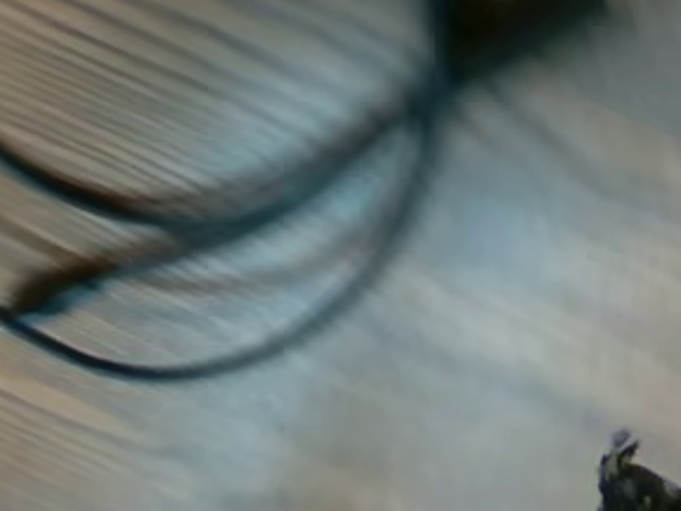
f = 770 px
Q1. From the camera, how far is the point at column 433, row 476? I need it in centimeters. Leave out the unit.
A1. 22.1

Q2. Taking depth into account, what's the distance between the point at column 206, row 223 and the point at column 433, row 476? I need it in centimeters. Leave out the unit.
A2. 9.9

Q3. Distance of the point at column 237, row 69 from the lens? I need it in centimeters. Leave out the unit.
A3. 15.3

